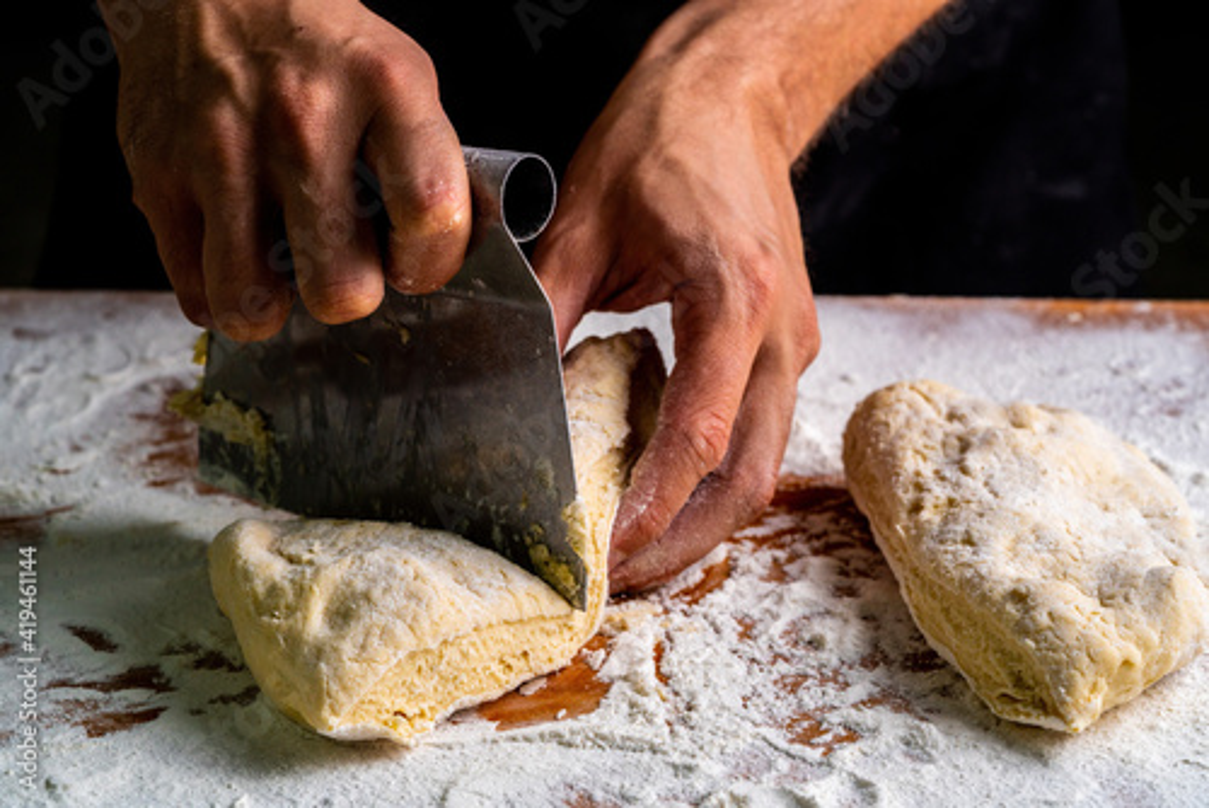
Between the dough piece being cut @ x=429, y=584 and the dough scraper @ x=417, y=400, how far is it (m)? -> 0.063
